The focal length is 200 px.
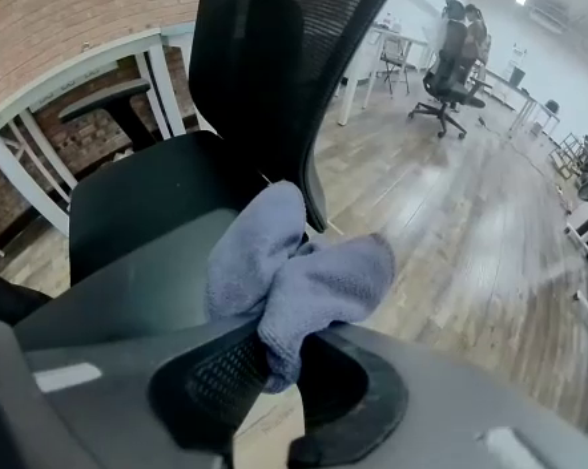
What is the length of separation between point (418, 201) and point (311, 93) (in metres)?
1.124

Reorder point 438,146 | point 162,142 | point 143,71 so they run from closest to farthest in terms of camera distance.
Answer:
1. point 162,142
2. point 143,71
3. point 438,146

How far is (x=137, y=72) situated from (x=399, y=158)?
71.73 inches

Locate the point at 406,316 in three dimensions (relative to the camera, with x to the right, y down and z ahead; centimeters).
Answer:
(45.0, 33.4, 73.2)

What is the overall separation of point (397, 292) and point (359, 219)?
0.378 metres

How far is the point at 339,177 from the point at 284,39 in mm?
979

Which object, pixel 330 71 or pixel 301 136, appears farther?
pixel 301 136

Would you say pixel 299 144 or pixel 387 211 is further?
pixel 387 211

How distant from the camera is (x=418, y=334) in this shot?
695 mm

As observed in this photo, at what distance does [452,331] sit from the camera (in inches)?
27.31

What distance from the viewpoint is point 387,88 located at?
210.3 centimetres

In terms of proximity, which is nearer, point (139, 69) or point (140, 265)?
point (140, 265)

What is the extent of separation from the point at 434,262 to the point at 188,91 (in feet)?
6.068

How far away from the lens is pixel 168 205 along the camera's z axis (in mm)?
367

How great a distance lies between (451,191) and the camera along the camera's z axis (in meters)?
1.141

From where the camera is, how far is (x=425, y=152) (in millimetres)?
1364

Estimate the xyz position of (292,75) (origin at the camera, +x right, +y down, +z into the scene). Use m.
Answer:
(0.000, -0.189, 0.198)

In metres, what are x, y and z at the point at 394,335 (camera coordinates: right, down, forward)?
(0.384, 0.388, 0.694)

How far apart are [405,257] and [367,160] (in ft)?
2.265

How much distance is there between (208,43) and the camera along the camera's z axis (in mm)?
285

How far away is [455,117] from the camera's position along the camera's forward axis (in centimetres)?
168.9

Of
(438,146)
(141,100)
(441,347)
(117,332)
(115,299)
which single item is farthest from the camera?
(438,146)

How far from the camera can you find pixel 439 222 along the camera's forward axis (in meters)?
0.995
